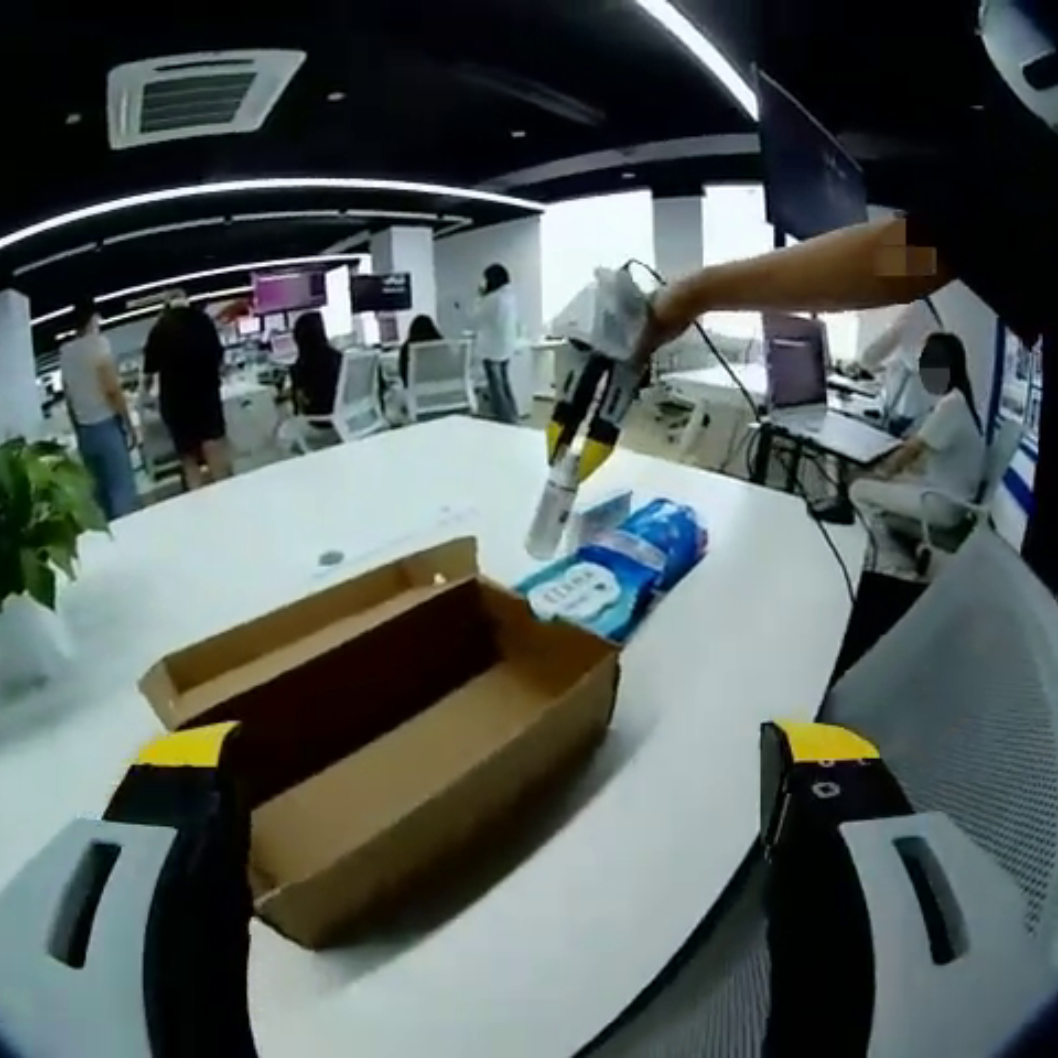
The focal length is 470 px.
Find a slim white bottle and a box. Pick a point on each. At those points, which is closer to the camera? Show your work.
Slim white bottle: pixel (552, 512), depth ≈ 47.0 cm
Box: pixel (406, 704), depth ≈ 37.9 cm
Comparison: 37.9 < 47.0
Closer to the camera: box
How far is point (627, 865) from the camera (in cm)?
24.3
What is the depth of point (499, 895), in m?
0.23
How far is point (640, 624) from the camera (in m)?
0.48
